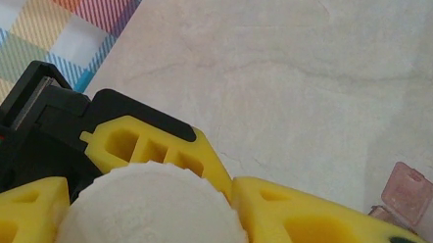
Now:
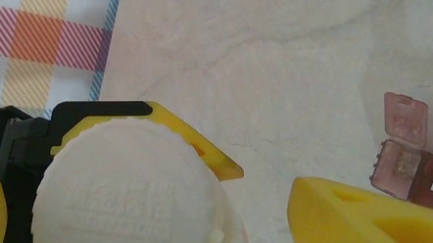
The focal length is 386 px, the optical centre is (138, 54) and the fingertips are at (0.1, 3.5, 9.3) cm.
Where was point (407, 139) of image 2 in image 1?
[400, 212]
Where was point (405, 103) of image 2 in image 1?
[414, 178]
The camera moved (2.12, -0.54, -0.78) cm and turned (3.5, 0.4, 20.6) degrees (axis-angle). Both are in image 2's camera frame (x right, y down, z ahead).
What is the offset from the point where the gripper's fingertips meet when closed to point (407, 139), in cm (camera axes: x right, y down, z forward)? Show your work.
In image 1: (400, 212)
Lens distortion: small
Without the rotation = (400, 212) rotated by (-3.5, -0.4, -20.6) degrees = (445, 134)
Shift in x = 445 - 407 = 38 px
Pixels from centre = 445 - 138 = 307 px
Depth = (focal length * move right - pixels from centre * move ahead) / shift = (386 * 2.12 - 307 * (-0.78)) / 38 = (818.32 - (-239.46)) / 38 = 1057.78 / 38 = 27.8 cm
Right of the camera ≈ 19.6 cm
Down from the camera ≈ 6.2 cm
From the fingertips = (right, down, depth) - fingertips = (19.6, 6.2, 27.8) - (0.1, 3.5, 9.3) = (19.5, 2.7, 18.5) cm
Between the fingers? no
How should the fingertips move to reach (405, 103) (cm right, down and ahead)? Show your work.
In image 1: (414, 178)
Lens distortion: small
Without the rotation = (414, 178) rotated by (-3.5, -0.4, -20.6) degrees = (444, 97)
Shift in x = 444 - 405 = 39 px
Pixels from centre = 444 - 138 = 306 px
Depth = (focal length * move right - pixels from centre * move ahead) / shift = (386 * 2.12 - 306 * (-0.78)) / 39 = (818.32 - (-238.68)) / 39 = 1057 / 39 = 27.1 cm
Right of the camera ≈ 18.9 cm
Down from the camera ≈ 3.5 cm
From the fingertips = (right, down, depth) - fingertips = (18.9, 3.5, 27.1) - (0.1, 3.5, 9.3) = (18.8, 0.0, 17.8) cm
Between the fingers? no
